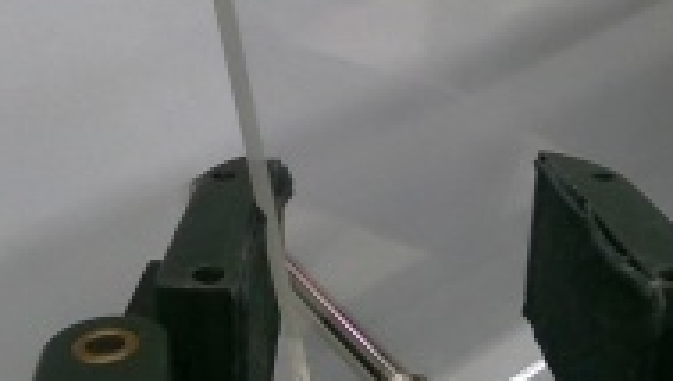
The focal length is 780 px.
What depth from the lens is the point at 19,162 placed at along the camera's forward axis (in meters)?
0.157

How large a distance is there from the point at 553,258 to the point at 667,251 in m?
0.023

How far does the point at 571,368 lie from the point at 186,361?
47mm

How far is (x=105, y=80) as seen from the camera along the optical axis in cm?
17.1

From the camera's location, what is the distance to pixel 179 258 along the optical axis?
0.081m

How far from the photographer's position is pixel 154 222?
15.4 cm

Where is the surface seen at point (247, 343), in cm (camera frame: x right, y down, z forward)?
(-0.9, 1.6, 7.9)

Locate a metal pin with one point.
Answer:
(354,343)

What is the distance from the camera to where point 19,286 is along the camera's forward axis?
0.143 meters

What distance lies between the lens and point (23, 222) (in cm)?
15.0

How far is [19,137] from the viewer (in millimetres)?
160

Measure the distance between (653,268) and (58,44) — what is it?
0.466 feet

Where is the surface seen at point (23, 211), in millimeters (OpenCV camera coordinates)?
(-62, 4, 151)

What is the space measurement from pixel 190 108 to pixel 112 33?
28 mm

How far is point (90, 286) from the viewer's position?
0.145m
